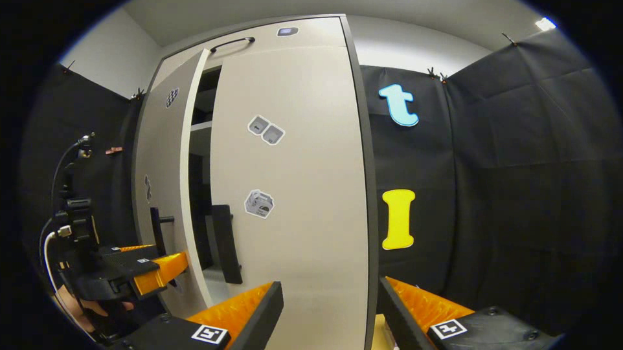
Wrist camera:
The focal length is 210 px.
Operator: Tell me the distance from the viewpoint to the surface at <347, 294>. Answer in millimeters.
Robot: Estimated at 281 millimeters.
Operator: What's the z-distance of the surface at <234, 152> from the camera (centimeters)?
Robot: Depth: 31.6 centimeters.
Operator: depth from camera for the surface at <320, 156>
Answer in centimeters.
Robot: It's roughly 30.7 centimeters from the lens.
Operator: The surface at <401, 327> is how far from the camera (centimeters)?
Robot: Maybe 7.1 centimeters.
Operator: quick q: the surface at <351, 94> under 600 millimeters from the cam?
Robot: yep
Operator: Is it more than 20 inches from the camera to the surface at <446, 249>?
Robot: yep
